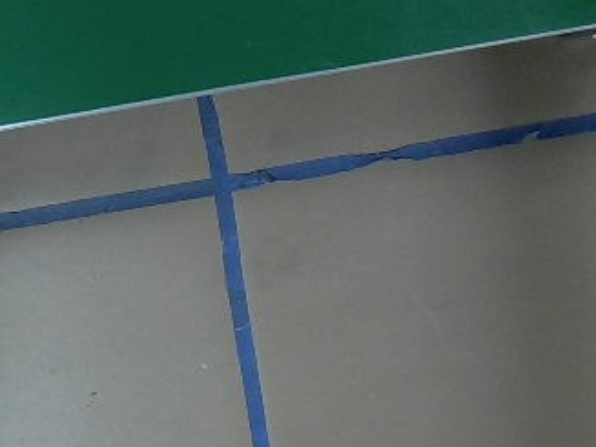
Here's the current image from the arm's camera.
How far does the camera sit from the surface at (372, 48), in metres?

0.420 m

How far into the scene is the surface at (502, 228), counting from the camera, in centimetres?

54.0 cm

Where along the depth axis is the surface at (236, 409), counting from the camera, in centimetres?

52.9 cm

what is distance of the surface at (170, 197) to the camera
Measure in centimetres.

51.1 cm

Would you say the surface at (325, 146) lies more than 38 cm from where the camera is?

yes

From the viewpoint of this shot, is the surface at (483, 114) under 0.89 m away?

yes

